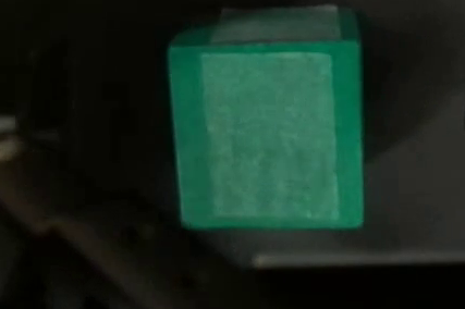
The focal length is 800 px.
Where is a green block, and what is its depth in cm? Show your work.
Pixel: (267, 139)
Opposite edges: (264, 10), (267, 230)
Apparent span = √((267 - 264)² + (230 - 10)²) = 220 px
Actual span ≈ 4.6 cm
Depth = focal length × actual span / apparent span = 800 × 4.6 / 220 = 16.7 cm
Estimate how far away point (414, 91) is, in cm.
17.7
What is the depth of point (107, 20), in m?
0.17
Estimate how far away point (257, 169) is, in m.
0.16
